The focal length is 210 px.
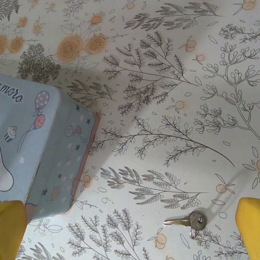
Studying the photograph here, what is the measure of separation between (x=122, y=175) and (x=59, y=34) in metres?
0.220

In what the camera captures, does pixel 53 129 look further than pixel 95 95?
No

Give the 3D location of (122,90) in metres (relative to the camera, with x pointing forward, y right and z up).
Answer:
(0.246, -0.008, 0.046)

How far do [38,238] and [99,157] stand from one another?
0.121 metres

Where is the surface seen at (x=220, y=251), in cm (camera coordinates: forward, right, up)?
(18.1, 7.8, -10.6)

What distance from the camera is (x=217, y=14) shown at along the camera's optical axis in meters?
0.224

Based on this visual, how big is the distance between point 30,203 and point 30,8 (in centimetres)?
31.0

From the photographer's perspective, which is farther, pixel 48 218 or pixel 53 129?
pixel 48 218

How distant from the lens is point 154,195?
210 mm

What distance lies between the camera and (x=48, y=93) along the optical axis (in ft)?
0.609

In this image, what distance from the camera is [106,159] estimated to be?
23.6 cm

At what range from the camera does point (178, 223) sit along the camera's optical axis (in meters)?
0.197

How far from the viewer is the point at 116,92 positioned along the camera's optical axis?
0.248m

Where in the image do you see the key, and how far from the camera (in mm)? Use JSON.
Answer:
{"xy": [186, 221], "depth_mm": 195}

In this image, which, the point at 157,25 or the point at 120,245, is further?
the point at 157,25

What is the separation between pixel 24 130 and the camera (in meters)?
0.186

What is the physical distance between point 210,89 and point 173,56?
0.186 ft

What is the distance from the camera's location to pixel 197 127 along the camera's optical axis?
0.685 ft
